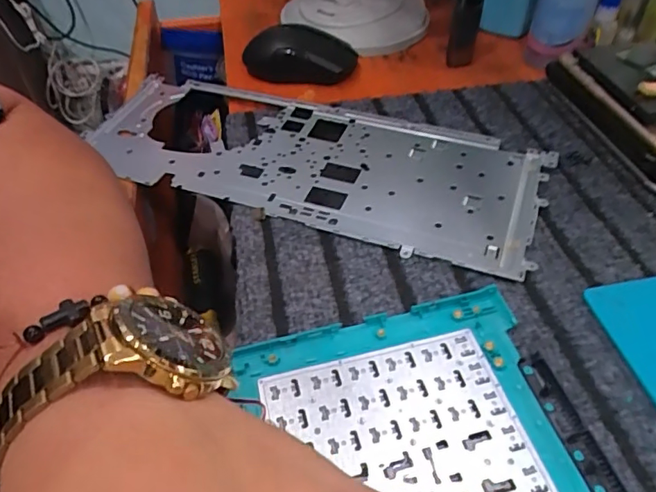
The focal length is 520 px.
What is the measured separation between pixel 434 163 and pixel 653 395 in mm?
193

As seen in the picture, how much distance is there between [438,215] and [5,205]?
23.7 cm

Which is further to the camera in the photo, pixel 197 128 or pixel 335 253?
pixel 197 128

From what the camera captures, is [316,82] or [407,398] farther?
[316,82]

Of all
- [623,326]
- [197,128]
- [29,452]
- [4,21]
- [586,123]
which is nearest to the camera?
[29,452]

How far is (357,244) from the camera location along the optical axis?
31.8 cm

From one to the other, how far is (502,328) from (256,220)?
163 millimetres

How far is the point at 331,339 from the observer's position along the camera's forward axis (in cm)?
26.5

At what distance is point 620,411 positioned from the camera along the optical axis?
24.0cm

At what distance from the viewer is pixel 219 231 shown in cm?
49.5

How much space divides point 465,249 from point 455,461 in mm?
130

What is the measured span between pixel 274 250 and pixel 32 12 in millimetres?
1224

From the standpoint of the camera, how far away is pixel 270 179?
36.5 centimetres

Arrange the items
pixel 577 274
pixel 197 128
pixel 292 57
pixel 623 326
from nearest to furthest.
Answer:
pixel 623 326, pixel 577 274, pixel 292 57, pixel 197 128

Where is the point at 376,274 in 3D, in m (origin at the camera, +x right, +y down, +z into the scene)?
(0.028, 0.016, 0.300)

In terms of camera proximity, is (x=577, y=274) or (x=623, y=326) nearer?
(x=623, y=326)

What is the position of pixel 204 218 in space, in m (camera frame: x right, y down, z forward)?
(-0.120, -0.027, 0.502)

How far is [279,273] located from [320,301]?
0.033 meters

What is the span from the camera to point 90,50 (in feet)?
4.396

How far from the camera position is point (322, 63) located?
1.553ft

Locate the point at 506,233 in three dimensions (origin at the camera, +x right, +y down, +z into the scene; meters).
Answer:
(0.109, -0.007, 0.317)

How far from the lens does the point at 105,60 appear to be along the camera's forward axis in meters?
1.359

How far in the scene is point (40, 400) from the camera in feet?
0.482
